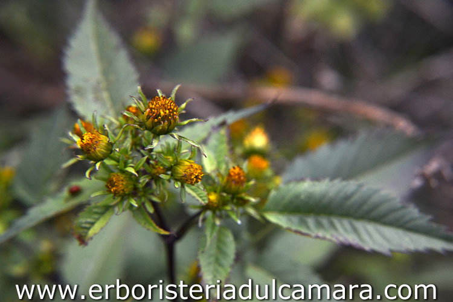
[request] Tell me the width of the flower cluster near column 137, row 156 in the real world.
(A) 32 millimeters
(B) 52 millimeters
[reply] B
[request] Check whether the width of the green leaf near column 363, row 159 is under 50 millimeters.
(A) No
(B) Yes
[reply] B
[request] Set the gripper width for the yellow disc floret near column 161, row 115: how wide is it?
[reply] 11 millimeters
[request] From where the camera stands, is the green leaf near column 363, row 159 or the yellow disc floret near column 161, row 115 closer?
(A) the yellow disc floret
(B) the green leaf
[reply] A
